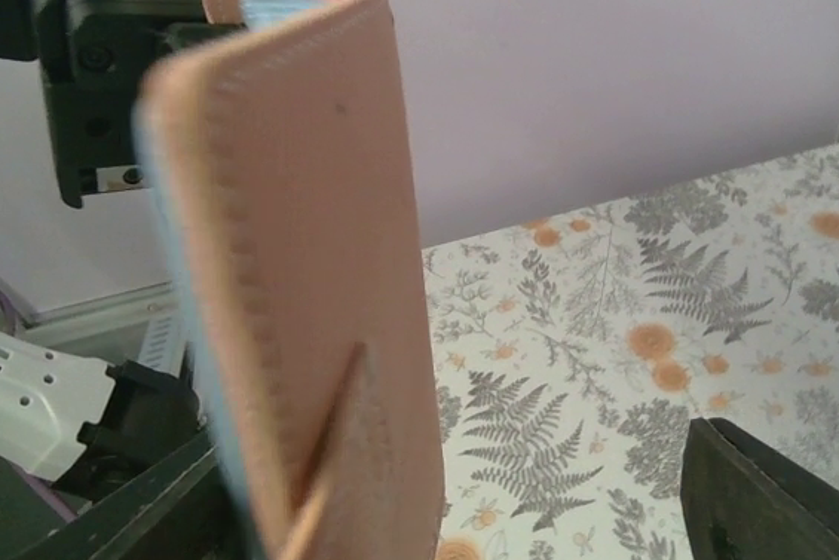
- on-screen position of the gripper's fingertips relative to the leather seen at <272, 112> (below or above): below
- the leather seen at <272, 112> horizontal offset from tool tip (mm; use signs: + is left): +21
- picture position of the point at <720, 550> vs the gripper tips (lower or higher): lower
